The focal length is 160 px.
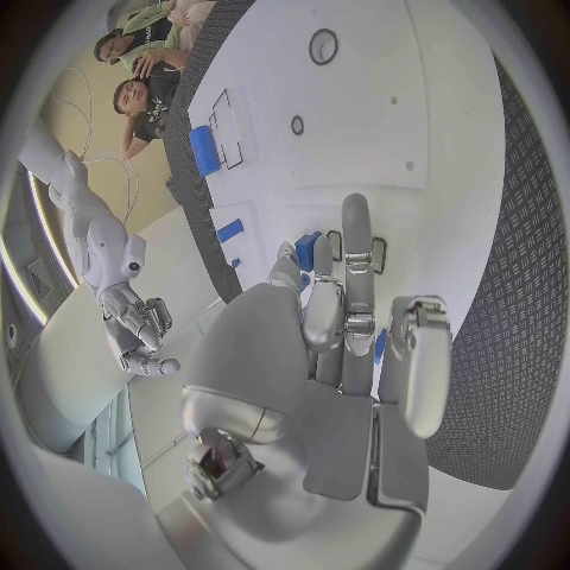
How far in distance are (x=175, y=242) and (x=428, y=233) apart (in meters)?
1.491

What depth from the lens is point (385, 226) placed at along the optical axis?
3.63 inches

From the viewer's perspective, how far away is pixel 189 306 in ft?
4.498

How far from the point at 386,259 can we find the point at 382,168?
0.050 meters

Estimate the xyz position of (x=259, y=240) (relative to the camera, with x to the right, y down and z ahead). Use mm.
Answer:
(-37, -49, 210)

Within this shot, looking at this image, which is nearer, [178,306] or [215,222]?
[215,222]

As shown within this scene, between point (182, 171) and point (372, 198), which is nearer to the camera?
point (372, 198)

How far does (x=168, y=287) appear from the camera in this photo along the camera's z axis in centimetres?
116.4

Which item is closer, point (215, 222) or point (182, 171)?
point (215, 222)

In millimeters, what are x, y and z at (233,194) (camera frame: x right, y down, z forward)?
(-78, -108, 213)

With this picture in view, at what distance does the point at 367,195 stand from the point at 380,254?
0.034 metres

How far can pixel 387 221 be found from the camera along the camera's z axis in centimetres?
9.0

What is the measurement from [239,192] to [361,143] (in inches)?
6.67

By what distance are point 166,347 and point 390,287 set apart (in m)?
2.046

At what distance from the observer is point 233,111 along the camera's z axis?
0.374 ft

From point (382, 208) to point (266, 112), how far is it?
0.114 metres

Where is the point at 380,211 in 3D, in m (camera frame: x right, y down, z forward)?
(0.060, -0.039, 0.091)

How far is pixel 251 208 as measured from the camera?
18.8cm

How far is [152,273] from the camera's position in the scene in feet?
3.428

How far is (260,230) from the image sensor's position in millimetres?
204

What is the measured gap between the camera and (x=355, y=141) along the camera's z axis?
7.7 cm

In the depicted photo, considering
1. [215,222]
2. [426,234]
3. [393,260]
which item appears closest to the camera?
[426,234]

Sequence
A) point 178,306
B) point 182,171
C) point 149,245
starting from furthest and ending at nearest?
point 178,306
point 149,245
point 182,171
